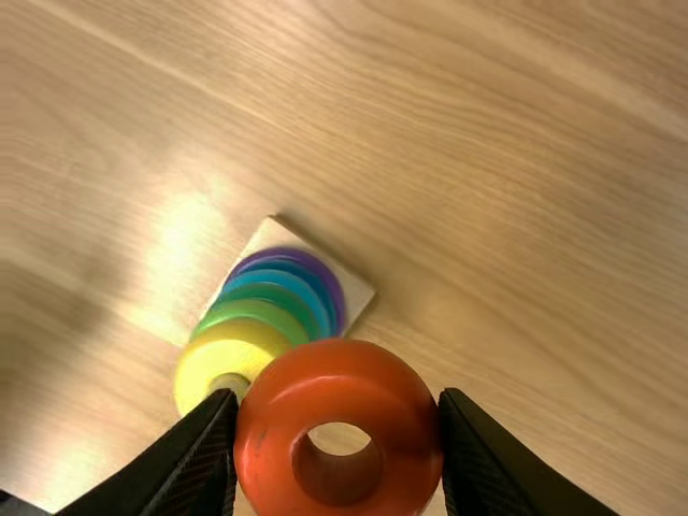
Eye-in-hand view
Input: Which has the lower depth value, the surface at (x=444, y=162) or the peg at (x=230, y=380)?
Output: the peg at (x=230, y=380)
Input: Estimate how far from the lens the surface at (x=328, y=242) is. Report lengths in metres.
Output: around 0.281 m
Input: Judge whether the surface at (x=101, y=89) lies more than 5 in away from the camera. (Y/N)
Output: Y
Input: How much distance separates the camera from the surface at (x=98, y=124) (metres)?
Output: around 0.276 m
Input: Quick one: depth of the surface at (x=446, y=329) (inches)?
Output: around 11.3 in
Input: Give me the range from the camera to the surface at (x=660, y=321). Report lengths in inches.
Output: around 10.9 in
